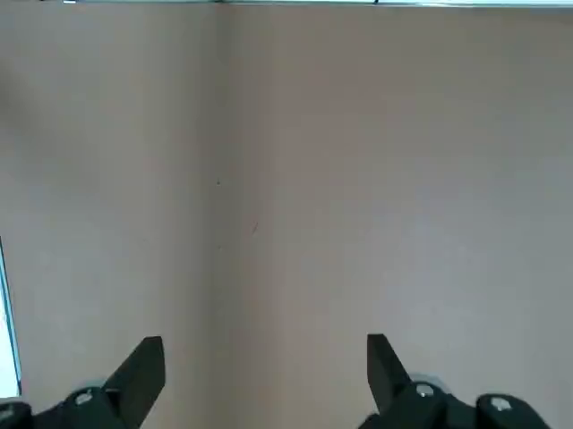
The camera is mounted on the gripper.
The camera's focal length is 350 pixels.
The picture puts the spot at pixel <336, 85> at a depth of 58.8 centimeters.
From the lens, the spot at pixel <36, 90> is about 58.1 centimeters away.
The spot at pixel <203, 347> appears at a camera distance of 61.0 centimeters.
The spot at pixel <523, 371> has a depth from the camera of 61.9 centimeters.
